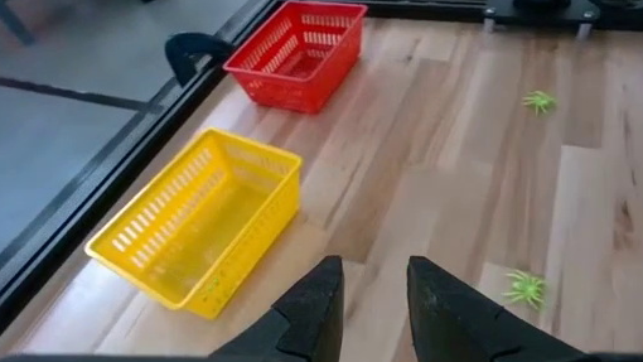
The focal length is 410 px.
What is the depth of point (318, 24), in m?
0.52
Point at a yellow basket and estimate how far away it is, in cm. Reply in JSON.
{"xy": [194, 228], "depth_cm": 38.0}
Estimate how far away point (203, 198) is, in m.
0.39
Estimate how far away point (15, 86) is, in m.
2.48
